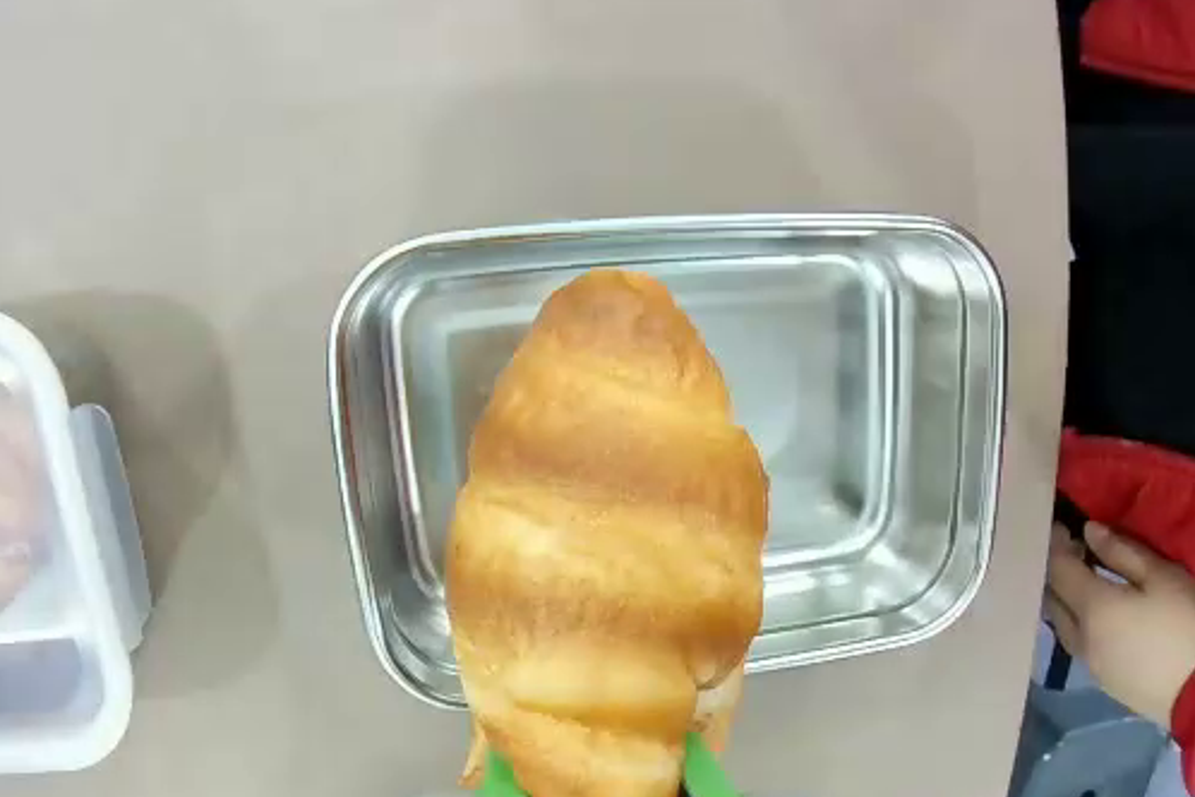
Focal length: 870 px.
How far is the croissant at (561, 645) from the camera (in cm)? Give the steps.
True span: about 4.3 cm
Edge pixels: (454, 645), (747, 645)
Apparent span = 747 - 454 = 293 px
Depth = focal length * true span / apparent span = 870 * 4.3 / 293 = 12.8 cm
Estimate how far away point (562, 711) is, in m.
0.117
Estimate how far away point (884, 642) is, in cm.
25.1
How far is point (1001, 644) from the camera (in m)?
0.330
